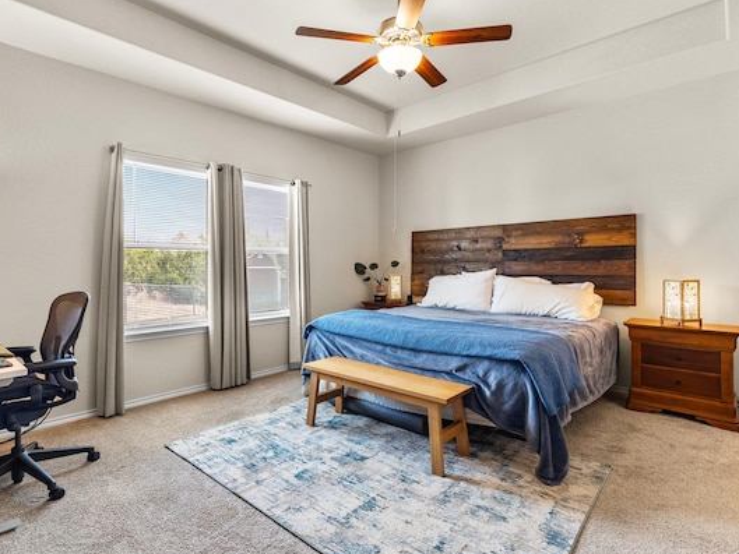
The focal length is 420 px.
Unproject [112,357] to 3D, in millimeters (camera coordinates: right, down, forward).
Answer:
(-1989, 624, 3153)

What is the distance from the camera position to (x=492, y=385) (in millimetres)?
2487

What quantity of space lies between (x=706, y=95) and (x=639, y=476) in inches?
119

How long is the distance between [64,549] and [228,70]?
3209mm

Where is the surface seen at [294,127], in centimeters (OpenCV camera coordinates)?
(-83, -163, 451)

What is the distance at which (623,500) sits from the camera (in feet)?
7.08

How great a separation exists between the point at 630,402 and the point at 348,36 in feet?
11.1

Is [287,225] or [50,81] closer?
[50,81]

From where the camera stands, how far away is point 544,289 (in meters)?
3.86

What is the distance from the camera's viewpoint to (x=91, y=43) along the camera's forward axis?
8.88 feet

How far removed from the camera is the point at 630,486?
229cm

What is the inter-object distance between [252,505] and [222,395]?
184cm

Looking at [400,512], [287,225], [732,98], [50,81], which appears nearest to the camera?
[400,512]

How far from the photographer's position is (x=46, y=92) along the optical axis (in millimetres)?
2872

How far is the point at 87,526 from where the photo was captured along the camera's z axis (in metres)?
1.85

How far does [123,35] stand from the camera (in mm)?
2685

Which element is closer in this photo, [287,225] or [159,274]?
[159,274]

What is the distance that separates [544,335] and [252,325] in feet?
9.13

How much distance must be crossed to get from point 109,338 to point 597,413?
12.5 ft

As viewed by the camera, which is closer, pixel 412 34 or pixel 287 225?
pixel 412 34

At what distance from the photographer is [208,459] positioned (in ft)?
8.13

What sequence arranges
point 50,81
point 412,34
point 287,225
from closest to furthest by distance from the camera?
1. point 412,34
2. point 50,81
3. point 287,225

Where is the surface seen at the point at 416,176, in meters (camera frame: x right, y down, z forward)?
(0.59, -1.27, 5.33)
